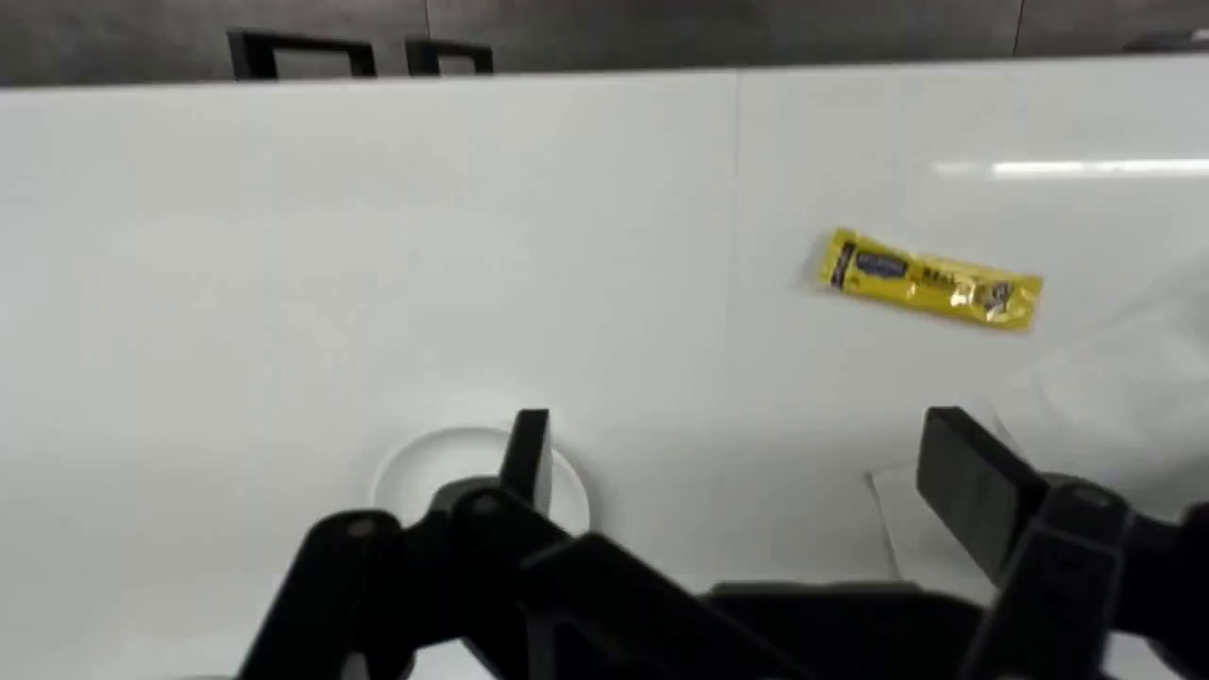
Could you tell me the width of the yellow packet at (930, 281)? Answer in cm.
2.7

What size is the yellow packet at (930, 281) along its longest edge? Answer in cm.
10.9

